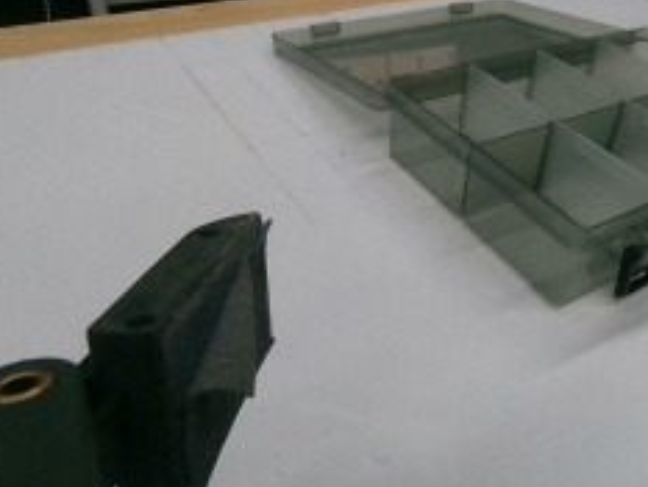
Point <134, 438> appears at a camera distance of 2.9 in.
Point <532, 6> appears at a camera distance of 17.5 in.
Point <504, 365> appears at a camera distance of 8.2 in.
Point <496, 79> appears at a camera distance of 12.5 in.
